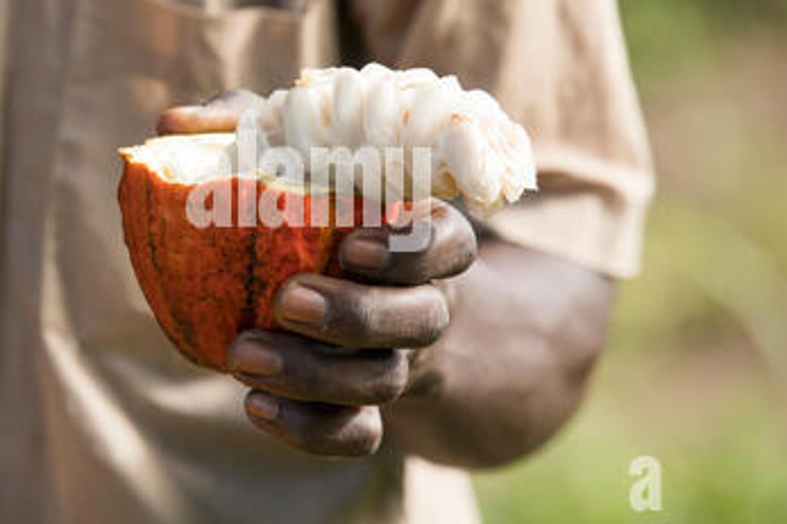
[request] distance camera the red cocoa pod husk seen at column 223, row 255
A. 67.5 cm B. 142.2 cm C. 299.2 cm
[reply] A
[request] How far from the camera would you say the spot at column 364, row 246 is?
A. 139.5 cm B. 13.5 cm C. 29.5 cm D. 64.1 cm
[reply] D
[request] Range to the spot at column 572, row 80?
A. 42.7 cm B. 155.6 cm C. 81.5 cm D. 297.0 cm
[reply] C
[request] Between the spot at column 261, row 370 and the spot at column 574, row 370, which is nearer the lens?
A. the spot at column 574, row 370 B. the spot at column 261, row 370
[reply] B
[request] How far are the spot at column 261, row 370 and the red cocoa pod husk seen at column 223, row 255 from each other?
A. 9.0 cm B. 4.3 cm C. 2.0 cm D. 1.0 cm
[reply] B
